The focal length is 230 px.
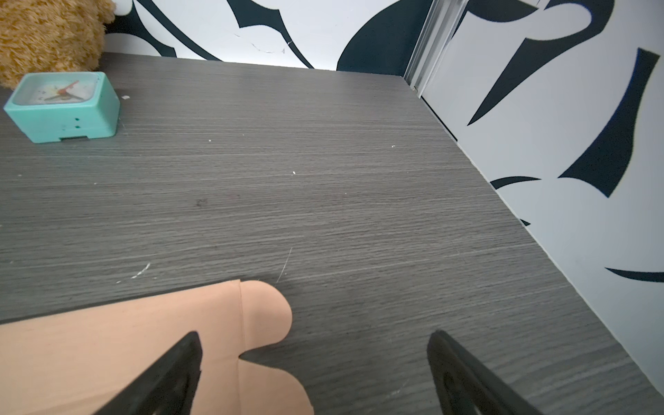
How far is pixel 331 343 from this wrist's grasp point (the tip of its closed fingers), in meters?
0.056

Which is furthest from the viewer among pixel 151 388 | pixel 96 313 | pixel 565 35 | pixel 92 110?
pixel 565 35

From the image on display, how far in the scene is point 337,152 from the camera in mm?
258

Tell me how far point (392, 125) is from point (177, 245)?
278 millimetres

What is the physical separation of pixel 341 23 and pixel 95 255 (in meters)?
0.430

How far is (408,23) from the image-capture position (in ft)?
1.302

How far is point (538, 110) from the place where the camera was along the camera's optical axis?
0.890ft

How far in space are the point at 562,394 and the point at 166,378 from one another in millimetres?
221

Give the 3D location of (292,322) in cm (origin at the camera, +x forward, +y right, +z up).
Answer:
(14.7, -1.6, -6.6)

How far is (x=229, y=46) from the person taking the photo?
14.67 inches

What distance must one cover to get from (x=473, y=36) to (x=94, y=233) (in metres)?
0.504

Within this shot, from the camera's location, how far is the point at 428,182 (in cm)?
25.1

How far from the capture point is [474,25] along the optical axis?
0.346 m

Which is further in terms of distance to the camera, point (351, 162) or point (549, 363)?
point (351, 162)

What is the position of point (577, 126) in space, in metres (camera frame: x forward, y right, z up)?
(0.239, 0.269, 0.080)

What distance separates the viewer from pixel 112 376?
0.119 m

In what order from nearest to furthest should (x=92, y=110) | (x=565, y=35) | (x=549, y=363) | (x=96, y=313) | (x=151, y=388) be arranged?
1. (x=151, y=388)
2. (x=96, y=313)
3. (x=549, y=363)
4. (x=92, y=110)
5. (x=565, y=35)

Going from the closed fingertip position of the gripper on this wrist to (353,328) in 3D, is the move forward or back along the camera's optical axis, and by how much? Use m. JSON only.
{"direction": "forward", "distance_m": 0.055}

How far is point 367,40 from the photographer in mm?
404

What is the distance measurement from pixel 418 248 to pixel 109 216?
0.794ft

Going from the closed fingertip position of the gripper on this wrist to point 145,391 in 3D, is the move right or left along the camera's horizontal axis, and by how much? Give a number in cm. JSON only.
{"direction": "left", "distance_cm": 4.7}

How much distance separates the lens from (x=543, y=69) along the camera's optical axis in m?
0.265

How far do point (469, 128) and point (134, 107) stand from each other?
453mm

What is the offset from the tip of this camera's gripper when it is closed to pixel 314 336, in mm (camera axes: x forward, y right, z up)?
(49, -1, -23)

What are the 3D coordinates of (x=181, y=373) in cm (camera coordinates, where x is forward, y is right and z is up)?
(7.9, -4.6, -5.2)

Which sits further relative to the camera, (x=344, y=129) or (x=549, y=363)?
(x=344, y=129)

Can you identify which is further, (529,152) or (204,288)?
(529,152)
